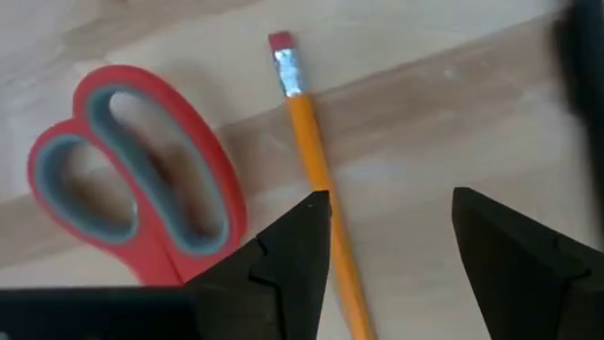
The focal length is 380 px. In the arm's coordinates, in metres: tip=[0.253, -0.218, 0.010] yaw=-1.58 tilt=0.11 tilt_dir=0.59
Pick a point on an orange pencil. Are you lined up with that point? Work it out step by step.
Orange pencil: at (315, 159)
Where the gripper would land: (387, 180)
Gap right in the picture ≈ -0.024 m
Gap up in the picture ≈ 0.008 m
Picture right, in the arm's axes = (cos(yaw), sin(yaw)) = (cos(-1.58), sin(-1.58)) = (-0.009, -1.000)
Picture up, in the arm's axes = (-sin(yaw), cos(yaw)) = (1.000, -0.009)
Move = gap right * picture right + gap up * picture up = -0.024 * (-0.009, -1.000) + 0.008 * (1.000, -0.009) = (0.008, 0.024) m
Goal = tip + move = (0.253, -0.218) + (0.008, 0.024) = (0.261, -0.194) m
Distance to move = sqrt(0.008^2 + 0.024^2) = 0.025 m
Lined up (within 0.02 m)? 0.025 >= 0.02, so no
